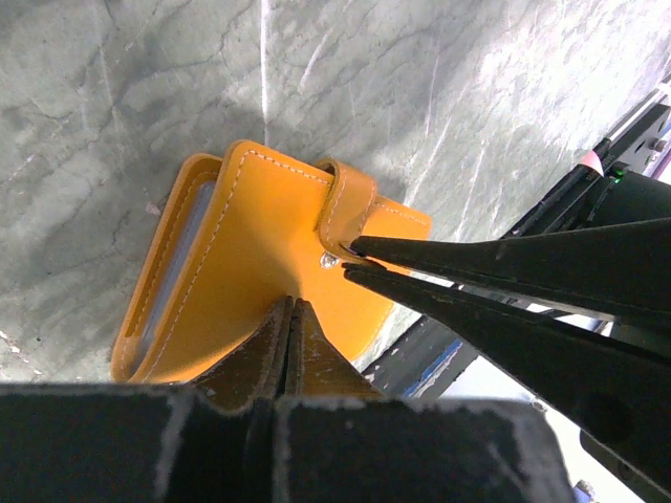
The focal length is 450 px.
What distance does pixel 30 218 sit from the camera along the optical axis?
0.322 feet

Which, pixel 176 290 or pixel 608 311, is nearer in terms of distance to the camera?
pixel 608 311

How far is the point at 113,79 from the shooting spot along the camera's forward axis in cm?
9.7

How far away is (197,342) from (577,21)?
0.23 metres

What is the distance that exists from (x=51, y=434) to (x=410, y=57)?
15.6 cm

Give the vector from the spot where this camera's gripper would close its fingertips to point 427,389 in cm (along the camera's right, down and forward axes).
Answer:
(7.9, 8.1, 18.1)

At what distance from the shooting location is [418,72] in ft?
0.54

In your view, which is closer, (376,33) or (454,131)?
(376,33)

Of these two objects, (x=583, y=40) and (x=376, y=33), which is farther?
(x=583, y=40)

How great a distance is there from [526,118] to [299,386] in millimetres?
213

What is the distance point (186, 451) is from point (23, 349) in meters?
0.10

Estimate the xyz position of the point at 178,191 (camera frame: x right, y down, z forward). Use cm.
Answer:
(-4.1, -1.6, 11.6)

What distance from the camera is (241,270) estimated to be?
125 mm

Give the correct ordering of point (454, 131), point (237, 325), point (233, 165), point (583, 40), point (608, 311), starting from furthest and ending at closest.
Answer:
point (583, 40), point (454, 131), point (237, 325), point (233, 165), point (608, 311)

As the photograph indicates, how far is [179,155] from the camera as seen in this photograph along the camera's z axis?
116mm

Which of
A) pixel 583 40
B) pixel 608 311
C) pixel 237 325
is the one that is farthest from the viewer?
pixel 583 40

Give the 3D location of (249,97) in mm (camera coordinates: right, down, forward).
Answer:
(-24, -42, 122)

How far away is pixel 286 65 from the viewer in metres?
0.12

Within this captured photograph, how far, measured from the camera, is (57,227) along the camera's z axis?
0.339 feet

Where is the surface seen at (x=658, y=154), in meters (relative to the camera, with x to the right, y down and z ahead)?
(0.294, -0.088, 0.423)

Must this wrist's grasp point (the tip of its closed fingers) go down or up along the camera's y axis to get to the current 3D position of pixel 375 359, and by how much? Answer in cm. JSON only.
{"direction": "down", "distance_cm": 4.3}

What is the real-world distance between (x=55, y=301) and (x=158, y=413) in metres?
0.10

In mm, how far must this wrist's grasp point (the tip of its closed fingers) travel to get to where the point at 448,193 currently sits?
109

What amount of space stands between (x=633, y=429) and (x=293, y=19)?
0.12m

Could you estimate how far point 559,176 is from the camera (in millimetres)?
315

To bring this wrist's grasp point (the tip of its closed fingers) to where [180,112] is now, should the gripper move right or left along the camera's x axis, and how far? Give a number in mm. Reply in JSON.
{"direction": "left", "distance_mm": 25}

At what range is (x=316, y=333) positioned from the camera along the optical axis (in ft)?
0.36
